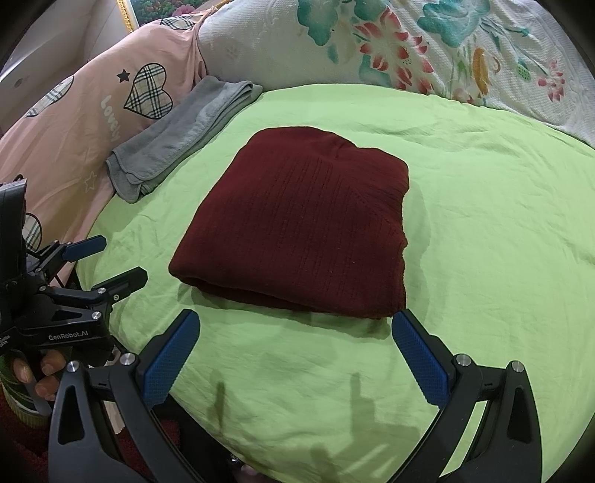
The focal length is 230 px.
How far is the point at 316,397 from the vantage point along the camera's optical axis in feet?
0.520

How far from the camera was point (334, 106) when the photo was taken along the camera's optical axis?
44.0 cm

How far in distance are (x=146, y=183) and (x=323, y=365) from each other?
1.704ft

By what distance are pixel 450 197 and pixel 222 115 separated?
575 mm

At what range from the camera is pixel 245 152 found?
285mm

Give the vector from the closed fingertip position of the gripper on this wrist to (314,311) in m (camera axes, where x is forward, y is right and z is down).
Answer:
(0.075, 0.016, 0.024)

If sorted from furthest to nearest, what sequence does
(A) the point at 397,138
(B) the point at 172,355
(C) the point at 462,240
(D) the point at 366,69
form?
(D) the point at 366,69 → (A) the point at 397,138 → (C) the point at 462,240 → (B) the point at 172,355

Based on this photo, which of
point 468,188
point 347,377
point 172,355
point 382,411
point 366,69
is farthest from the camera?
point 366,69

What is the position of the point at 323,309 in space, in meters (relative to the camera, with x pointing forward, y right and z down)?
(0.181, 0.023, 0.052)

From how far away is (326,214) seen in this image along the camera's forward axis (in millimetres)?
208

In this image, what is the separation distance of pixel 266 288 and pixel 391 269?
0.104 m

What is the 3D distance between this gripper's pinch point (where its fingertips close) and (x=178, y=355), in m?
0.071

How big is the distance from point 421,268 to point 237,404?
0.220 metres

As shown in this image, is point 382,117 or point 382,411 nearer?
point 382,411

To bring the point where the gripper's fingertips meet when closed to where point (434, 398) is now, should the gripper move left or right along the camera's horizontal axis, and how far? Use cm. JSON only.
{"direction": "right", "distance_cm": 5.2}

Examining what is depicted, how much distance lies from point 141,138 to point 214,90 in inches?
11.13

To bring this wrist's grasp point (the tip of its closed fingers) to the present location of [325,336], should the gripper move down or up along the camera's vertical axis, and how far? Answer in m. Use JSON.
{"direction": "down", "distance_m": 0.043}

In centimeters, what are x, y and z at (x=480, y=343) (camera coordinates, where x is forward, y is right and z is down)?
(13.1, 15.5, 8.2)

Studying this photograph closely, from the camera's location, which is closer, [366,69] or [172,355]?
[172,355]

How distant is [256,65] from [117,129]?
46.1 cm

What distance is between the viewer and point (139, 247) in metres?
0.335

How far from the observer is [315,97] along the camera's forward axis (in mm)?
482

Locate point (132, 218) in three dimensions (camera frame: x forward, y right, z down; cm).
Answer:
(40.3, -35.1, -5.9)

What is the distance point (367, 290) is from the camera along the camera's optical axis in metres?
0.172

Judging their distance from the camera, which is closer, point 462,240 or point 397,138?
point 462,240

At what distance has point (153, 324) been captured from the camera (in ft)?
0.770

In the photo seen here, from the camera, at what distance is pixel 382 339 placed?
176 millimetres
